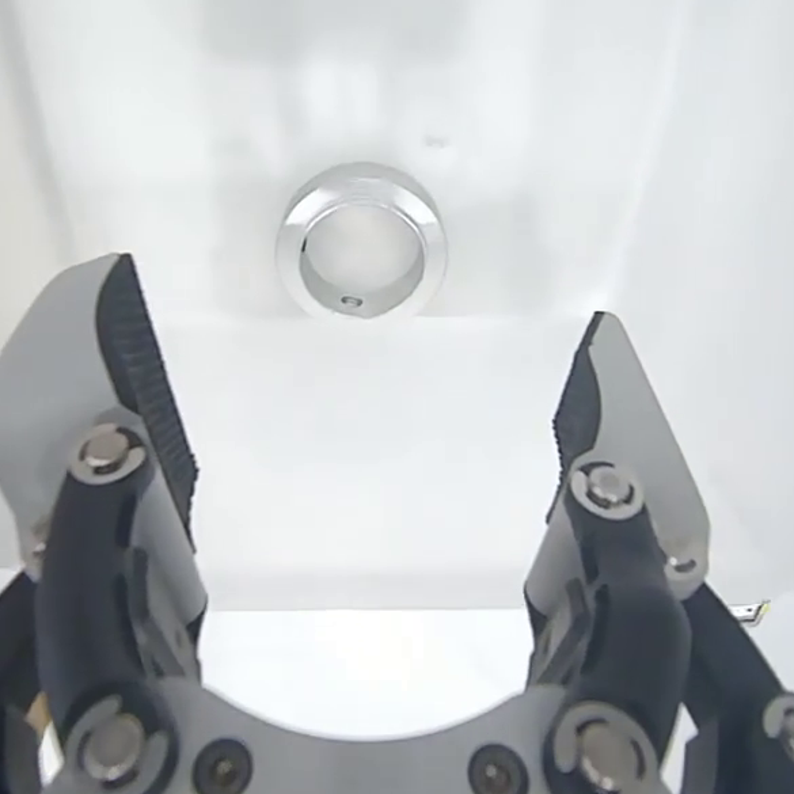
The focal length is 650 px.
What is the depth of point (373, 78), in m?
0.174
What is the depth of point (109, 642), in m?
0.068
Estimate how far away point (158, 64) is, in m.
0.171
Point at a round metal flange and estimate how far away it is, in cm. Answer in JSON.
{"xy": [388, 268], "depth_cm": 19.7}
